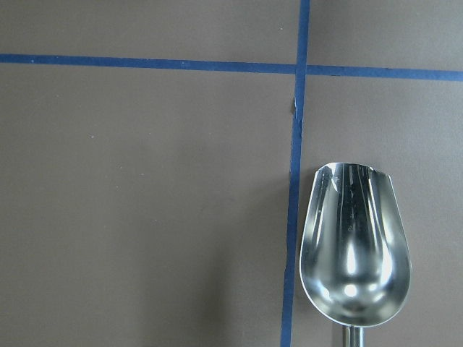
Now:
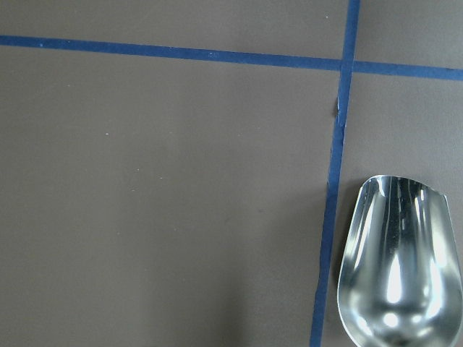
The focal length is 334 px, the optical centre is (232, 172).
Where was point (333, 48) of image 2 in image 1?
[288, 54]
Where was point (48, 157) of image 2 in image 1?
[39, 160]
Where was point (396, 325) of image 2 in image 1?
[355, 295]
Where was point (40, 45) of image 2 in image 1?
[32, 61]
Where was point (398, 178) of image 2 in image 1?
[350, 165]
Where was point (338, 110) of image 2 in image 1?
[296, 107]
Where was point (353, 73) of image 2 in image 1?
[306, 75]
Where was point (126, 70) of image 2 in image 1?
[108, 80]
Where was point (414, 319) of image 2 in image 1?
[370, 288]
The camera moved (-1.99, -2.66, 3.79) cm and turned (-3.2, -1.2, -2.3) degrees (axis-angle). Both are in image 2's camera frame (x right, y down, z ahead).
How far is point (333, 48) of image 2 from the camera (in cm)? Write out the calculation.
In image 1: (288, 54)
Lens distortion: small
Corrected for the turn = (288, 54) rotated by (3.2, 1.2, 2.3) degrees = (302, 35)
Disparity in x = 302 - 333 = -31 px
Pixels from centre = 302 - 232 = 70 px
Depth = (focal length · move right - pixels from centre · move ahead) / disparity = (334 · (-1.99) - 70 · 3.79) / (-31) = (-664.66 - 265.3) / (-31) = -929.96 / (-31) = 30.0 cm
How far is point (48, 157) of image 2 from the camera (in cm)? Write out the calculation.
In image 1: (39, 160)
Lens distortion: small
Corrected for the turn = (39, 160) rotated by (3.2, 1.2, 2.3) degrees = (48, 134)
Disparity in y = 134 - 157 = -23 px
Pixels from centre = 134 - 172 = -38 px
Depth = (focal length · move down - pixels from centre · move ahead) / disparity = (334 · (-2.66) - (-38) · 3.79) / (-23) = (-888.44 - (-144.02)) / (-23) = -744.42 / (-23) = 32.4 cm
